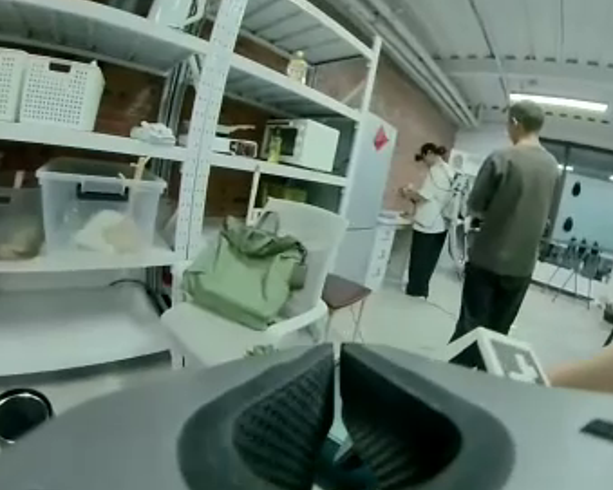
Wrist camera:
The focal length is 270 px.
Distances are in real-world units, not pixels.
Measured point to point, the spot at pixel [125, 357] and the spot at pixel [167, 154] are 918 millimetres apart.
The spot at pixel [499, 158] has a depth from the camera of 990 millimetres.
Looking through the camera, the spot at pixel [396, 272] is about 3077 millimetres away.
